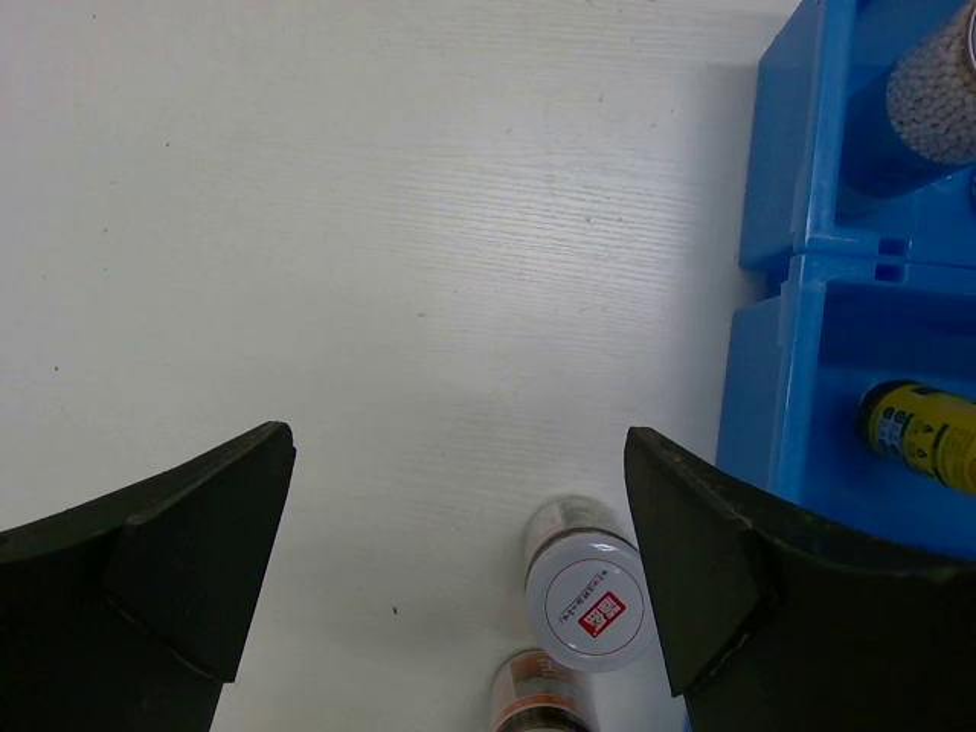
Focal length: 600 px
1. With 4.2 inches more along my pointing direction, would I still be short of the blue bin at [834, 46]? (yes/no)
Yes.
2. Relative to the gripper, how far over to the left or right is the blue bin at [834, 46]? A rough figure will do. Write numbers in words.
Right six inches.
